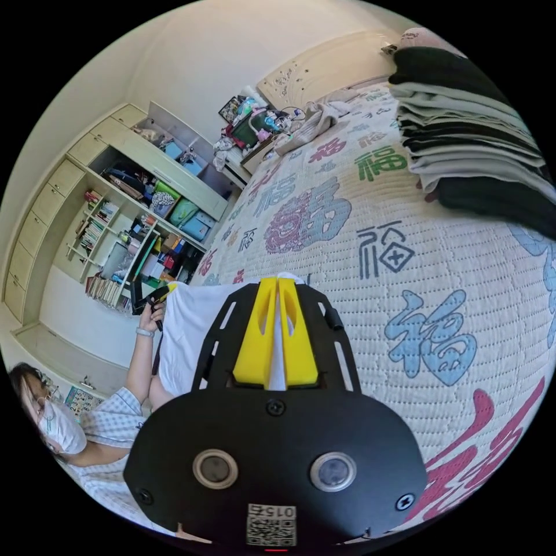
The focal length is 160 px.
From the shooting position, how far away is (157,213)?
1.52 m

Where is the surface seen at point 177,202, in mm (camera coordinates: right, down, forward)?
(-1275, -1010, 1702)

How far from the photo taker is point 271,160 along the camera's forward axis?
0.67m

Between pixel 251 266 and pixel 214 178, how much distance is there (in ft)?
8.52

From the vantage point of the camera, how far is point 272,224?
1.071 feet

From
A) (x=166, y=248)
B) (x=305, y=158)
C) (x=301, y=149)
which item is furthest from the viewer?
(x=166, y=248)

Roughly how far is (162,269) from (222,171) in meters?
1.41

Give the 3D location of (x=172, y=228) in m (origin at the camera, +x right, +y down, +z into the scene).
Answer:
(-1.240, -0.638, 1.635)

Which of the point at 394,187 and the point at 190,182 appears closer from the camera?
the point at 394,187

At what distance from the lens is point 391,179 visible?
0.17 metres

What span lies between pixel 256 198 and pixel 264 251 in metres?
0.29

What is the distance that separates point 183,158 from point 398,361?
9.289 feet

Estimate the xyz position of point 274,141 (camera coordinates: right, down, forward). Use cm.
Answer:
(-2.1, -104.4, 94.4)

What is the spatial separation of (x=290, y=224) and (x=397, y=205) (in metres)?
0.18

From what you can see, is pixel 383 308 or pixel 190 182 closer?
pixel 383 308

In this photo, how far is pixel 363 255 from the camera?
16.2 centimetres

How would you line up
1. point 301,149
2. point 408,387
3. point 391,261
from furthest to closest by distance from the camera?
1. point 301,149
2. point 391,261
3. point 408,387

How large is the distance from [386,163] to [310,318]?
27.7 centimetres

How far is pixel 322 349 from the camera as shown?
0.07 metres

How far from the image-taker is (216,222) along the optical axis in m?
2.11

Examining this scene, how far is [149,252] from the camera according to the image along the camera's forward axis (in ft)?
5.14

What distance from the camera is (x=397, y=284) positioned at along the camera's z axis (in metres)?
0.13

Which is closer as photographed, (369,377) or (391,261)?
(369,377)
